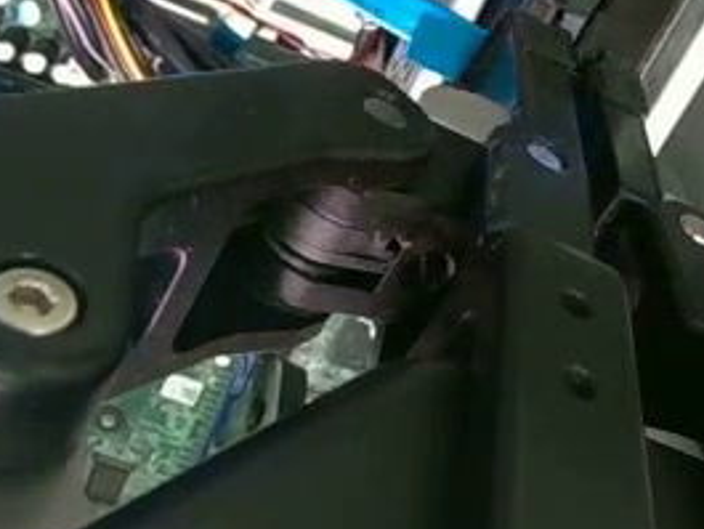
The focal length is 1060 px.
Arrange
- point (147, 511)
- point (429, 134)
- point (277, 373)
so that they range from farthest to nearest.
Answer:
point (277, 373) → point (429, 134) → point (147, 511)

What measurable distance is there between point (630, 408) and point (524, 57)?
0.238ft

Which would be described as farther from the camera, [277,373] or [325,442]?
[277,373]

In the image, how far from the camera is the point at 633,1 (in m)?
0.17

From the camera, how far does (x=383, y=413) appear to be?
82 millimetres

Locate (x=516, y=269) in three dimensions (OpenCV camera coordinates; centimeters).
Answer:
(1.4, 0.0, 9.2)

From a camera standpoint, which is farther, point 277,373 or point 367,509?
point 277,373

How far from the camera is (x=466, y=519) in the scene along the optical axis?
0.07 meters

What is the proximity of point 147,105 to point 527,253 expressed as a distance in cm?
3.6

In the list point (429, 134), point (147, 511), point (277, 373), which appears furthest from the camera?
point (277, 373)

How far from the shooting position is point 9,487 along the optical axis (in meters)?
0.07

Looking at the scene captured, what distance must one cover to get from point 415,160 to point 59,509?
0.05 meters

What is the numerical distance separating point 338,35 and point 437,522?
0.21 meters

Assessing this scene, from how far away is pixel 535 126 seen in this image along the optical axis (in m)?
0.12

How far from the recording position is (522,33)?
15.0 centimetres

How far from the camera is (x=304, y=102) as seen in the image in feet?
0.34

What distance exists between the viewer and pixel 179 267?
0.09 meters

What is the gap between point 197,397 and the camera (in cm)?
39.8

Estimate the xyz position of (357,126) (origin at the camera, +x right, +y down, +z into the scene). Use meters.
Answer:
(0.001, -0.014, 0.107)

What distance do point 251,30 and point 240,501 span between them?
0.704ft

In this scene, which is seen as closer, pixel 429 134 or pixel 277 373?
pixel 429 134

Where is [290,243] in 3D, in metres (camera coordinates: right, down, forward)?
(-0.006, -0.002, 0.111)

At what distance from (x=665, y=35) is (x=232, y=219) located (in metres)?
0.10
